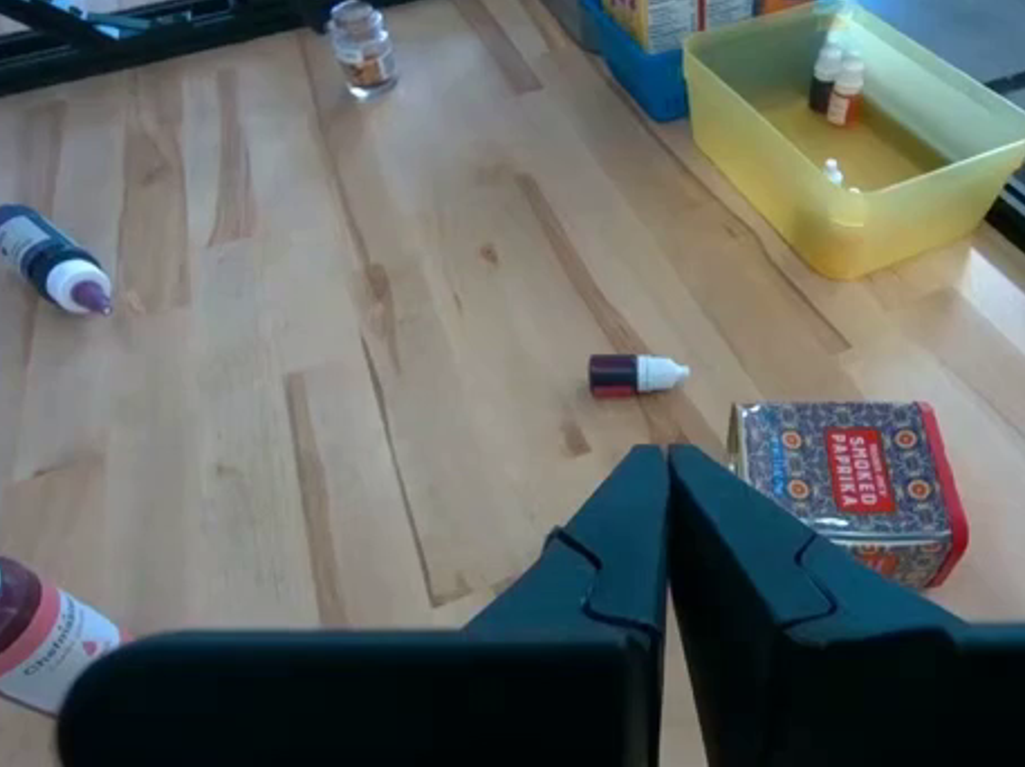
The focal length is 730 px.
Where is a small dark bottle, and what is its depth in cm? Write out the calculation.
Location: (57, 265)
Edges: (31, 284), (67, 238)
Span in the image = sqrt((67 - 31)^2 + (284 - 238)^2) = 58 px
True span ≈ 3.1 cm
Depth = focal length * true span / span in the image = 730 * 3.1 / 58 = 39.0 cm
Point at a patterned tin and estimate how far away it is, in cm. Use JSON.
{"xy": [844, 460], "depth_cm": 28.2}
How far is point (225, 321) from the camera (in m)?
0.411
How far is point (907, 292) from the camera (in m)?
0.396
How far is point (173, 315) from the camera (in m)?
0.417
